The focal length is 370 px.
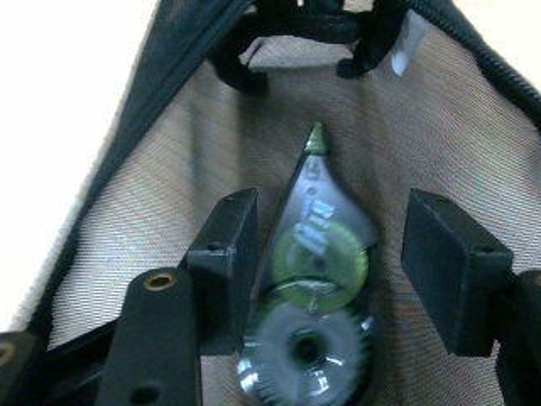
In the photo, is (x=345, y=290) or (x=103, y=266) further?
(x=103, y=266)

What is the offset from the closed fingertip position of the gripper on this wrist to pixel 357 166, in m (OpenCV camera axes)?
(0.017, -0.021, 0.030)

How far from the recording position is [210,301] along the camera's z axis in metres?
0.075

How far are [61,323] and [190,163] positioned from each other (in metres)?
0.076

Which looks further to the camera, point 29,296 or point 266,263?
point 29,296

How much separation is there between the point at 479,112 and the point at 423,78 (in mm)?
26

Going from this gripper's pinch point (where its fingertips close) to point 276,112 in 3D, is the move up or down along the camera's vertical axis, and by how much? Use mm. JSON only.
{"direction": "up", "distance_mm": 43}

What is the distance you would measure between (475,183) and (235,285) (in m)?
0.107

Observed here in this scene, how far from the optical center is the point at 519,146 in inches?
5.38

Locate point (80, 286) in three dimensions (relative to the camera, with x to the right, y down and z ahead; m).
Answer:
(-0.071, 0.031, 0.142)

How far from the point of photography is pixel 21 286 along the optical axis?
14.4cm

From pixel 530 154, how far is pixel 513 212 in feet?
0.080

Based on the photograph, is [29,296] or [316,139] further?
[29,296]

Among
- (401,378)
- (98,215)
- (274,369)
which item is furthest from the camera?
(98,215)

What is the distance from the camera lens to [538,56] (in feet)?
0.470

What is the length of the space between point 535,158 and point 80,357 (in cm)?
15.9

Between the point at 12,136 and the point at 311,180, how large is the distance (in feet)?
0.421

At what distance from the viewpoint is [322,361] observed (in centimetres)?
9.9

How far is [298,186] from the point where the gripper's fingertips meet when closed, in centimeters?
1.4

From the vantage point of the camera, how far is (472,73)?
0.473ft

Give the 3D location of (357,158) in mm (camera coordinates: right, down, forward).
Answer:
(34, -18, 142)

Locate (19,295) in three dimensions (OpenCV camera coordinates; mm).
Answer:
(-94, 35, 144)

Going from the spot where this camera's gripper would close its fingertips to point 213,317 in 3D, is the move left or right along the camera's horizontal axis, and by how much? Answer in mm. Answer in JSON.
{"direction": "left", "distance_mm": 28}

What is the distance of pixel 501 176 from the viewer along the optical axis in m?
0.135

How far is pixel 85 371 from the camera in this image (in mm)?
65

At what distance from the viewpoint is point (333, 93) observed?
14.8 cm

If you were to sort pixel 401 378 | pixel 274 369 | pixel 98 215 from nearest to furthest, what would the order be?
1. pixel 274 369
2. pixel 401 378
3. pixel 98 215
